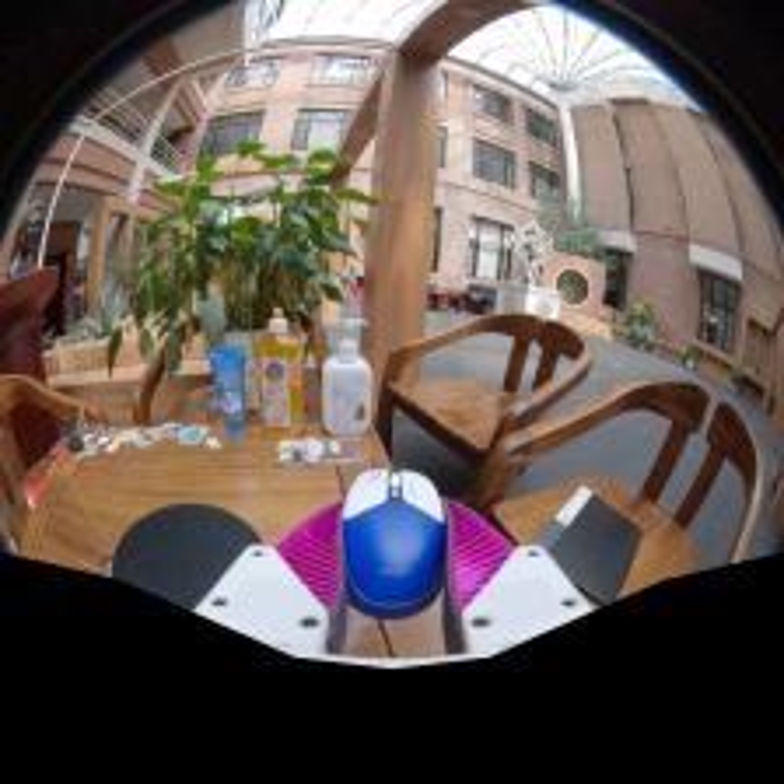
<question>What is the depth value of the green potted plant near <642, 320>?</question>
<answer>About 513.6 cm from the camera.</answer>
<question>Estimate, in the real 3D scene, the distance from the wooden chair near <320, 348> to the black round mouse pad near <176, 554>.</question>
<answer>Looks like 95.4 cm.</answer>
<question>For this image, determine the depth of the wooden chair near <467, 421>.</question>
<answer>About 99.4 cm.</answer>
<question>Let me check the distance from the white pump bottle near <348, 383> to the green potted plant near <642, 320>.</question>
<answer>The distance is about 765.5 cm.</answer>
